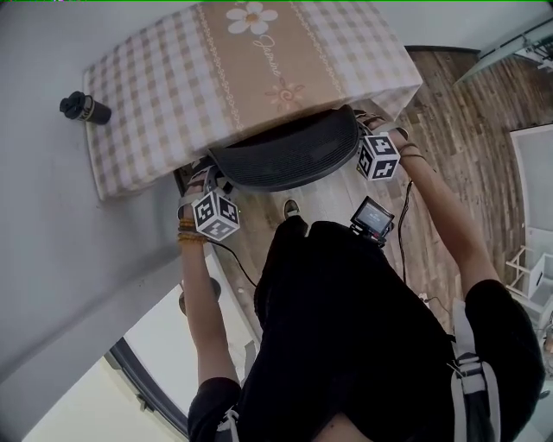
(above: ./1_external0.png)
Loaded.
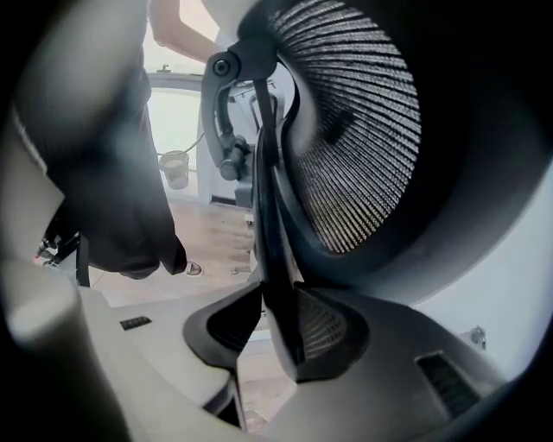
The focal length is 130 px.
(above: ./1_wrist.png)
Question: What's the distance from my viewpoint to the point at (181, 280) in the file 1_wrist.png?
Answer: 76.7 centimetres.

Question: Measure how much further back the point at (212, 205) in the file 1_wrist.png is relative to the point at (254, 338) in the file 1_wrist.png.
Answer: 51.7 centimetres.

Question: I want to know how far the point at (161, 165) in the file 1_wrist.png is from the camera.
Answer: 83.0 centimetres.

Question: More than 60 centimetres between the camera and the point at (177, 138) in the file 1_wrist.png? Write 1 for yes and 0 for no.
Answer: 1

